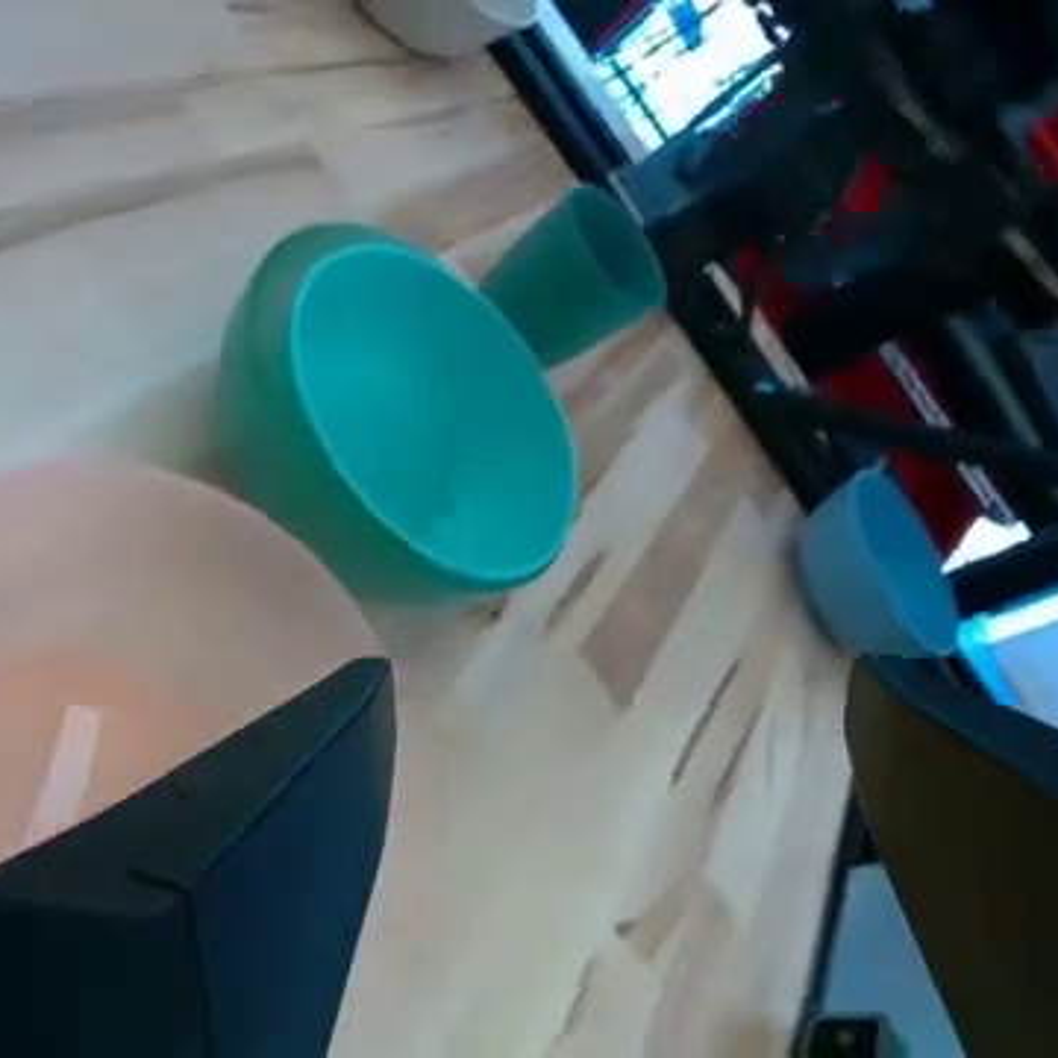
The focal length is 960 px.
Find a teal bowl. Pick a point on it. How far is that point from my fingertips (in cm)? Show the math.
Where the fingertips would meet: pixel (599, 705), depth ≈ 11.0 cm
Teal bowl: pixel (395, 442), depth ≈ 44.4 cm
Ahead = object depth − fingertip depth = 44.4 − 11.0 = 33.4 cm
Right of the fingertips ≈ -6.4 cm
Down from the fingertips ≈ -6.4 cm
Total distance = √(ahead² + right² + down²) = √(33.4² + (-6.4)² + (-6.4)²) = 34.6 cm
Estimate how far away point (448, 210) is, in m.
0.593
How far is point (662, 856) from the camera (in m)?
0.482
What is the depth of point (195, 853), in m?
0.061
